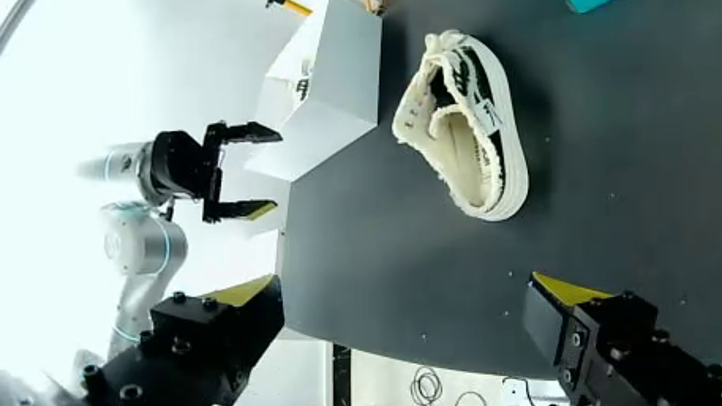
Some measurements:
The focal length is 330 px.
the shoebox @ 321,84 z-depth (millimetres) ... 534
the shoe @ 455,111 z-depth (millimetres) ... 337
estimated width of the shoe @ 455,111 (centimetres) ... 12.8
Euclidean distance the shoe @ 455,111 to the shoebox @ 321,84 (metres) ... 0.286
